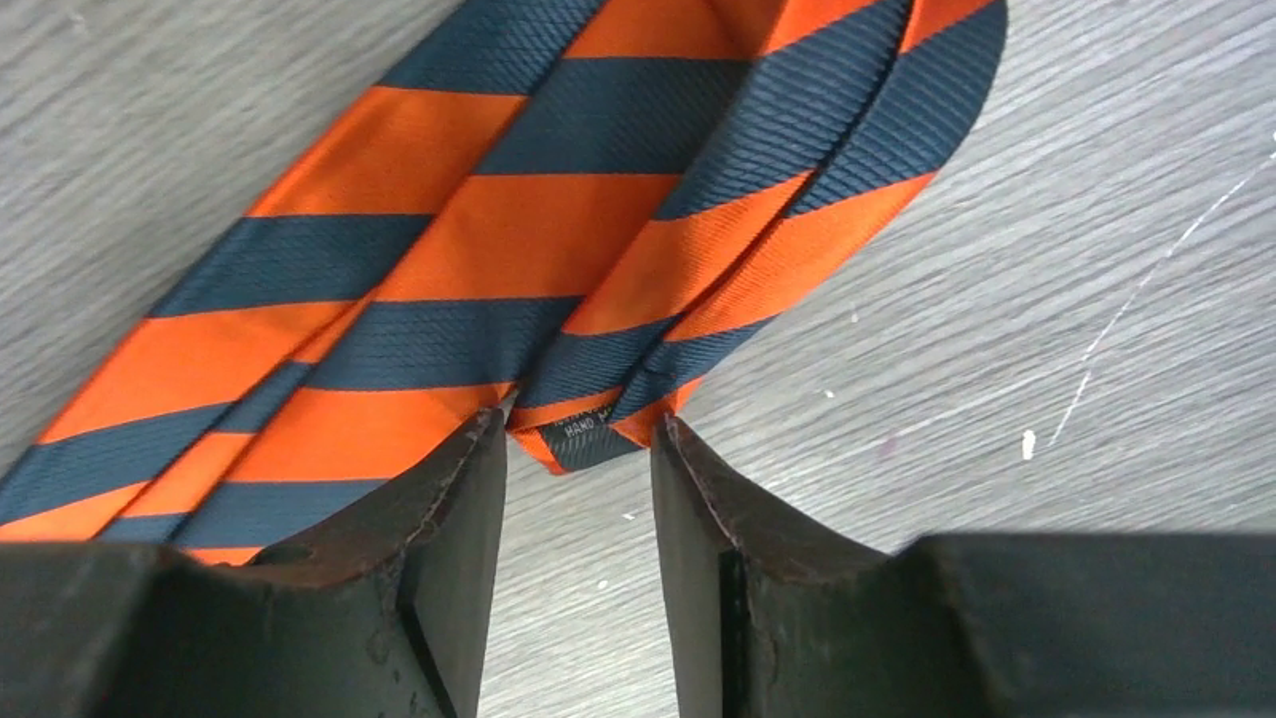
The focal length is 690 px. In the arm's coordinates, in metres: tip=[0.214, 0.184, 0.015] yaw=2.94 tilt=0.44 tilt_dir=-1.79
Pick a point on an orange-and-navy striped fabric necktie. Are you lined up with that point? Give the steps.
Orange-and-navy striped fabric necktie: pixel (662, 123)
Going straight down, the gripper lands at: (577, 432)
Error right in the image ≈ 0.016 m
Error up in the image ≈ 0.063 m
Image right, in the arm's axes = (cos(yaw), sin(yaw)) = (cos(2.94), sin(2.94)) = (-0.980, 0.200)
Image up, in the arm's axes = (-sin(yaw), cos(yaw)) = (-0.200, -0.980)
Move = error right × image right + error up × image up = 0.016 × (-0.980, 0.200) + 0.063 × (-0.200, -0.980) = (-0.028, -0.059) m
New position = tip + move = (0.214, 0.184) + (-0.028, -0.059) = (0.186, 0.125) m
Distance to move = √((-0.028)² + (-0.059)²) = 0.065 m
Lined up (within 0.02 m)? 0.065 ≥ 0.02, so no
